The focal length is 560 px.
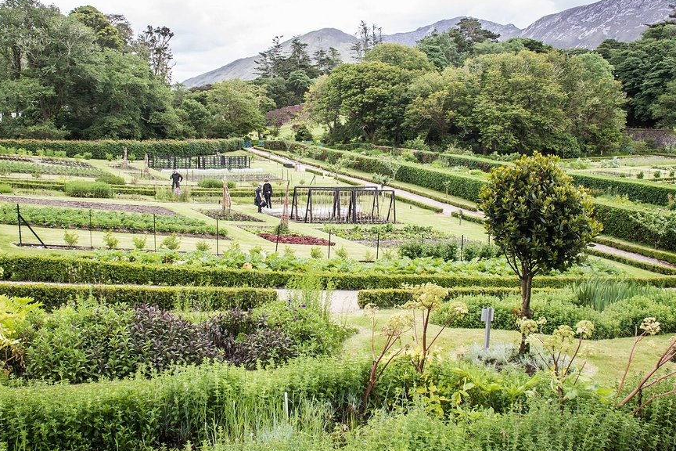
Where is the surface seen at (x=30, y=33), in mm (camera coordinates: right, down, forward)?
(-27223, -16982, 49278)

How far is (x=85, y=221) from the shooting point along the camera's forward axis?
1746 cm

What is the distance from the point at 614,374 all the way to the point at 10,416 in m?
7.31

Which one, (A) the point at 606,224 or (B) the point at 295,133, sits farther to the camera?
(B) the point at 295,133

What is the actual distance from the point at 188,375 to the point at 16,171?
31.0 m

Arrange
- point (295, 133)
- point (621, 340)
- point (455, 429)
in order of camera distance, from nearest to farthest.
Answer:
point (455, 429) < point (621, 340) < point (295, 133)

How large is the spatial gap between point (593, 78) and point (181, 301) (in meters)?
57.7

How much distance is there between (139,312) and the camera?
7.94 m

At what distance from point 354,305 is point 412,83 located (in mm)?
47487

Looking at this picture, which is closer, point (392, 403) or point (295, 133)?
point (392, 403)

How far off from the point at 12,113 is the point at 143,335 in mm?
58020

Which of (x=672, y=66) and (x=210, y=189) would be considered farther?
(x=672, y=66)

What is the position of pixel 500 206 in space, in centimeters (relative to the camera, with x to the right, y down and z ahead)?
(232, -27, 807)

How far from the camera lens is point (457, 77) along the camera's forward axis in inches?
2055

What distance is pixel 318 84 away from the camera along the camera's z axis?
6691 cm

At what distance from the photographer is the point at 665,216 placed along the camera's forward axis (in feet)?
66.5

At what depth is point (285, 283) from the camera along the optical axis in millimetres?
12598

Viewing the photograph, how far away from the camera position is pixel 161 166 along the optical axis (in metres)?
42.3

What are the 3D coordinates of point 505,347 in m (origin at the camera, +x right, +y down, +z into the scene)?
(2.38, 1.73, 8.08)

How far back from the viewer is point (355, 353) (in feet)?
26.8

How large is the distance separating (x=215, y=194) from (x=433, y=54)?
177 ft

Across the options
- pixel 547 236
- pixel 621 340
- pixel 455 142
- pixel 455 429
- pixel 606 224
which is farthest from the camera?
pixel 455 142

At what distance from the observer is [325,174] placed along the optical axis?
134 feet
